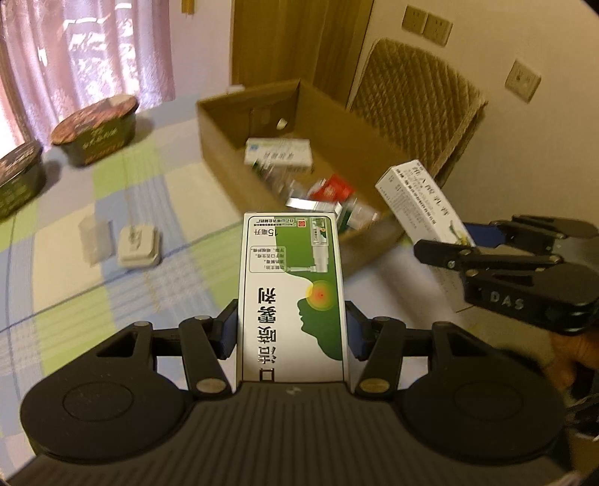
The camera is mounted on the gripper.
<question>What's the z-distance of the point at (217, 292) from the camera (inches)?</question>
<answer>Estimated at 14.1 in.</answer>
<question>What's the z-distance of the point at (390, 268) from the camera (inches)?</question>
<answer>Estimated at 16.2 in.</answer>
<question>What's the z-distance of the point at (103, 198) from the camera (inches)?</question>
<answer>Estimated at 16.6 in.</answer>
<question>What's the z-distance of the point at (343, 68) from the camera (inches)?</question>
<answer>Estimated at 34.3 in.</answer>
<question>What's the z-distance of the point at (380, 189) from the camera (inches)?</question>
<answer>Estimated at 8.6 in.</answer>
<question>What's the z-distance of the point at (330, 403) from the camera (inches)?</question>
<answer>Estimated at 2.2 in.</answer>
